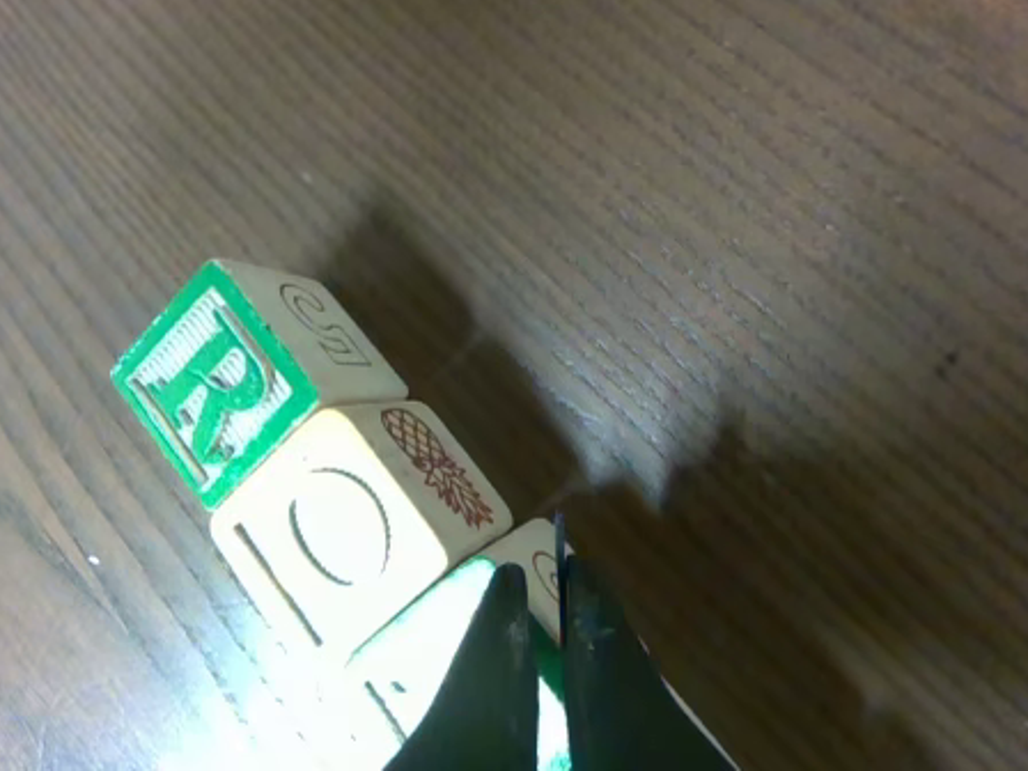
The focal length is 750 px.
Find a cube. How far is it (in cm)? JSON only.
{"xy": [253, 354], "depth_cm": 11.2}
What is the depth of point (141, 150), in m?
0.159
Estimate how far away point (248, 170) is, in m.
0.150
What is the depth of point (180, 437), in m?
0.116
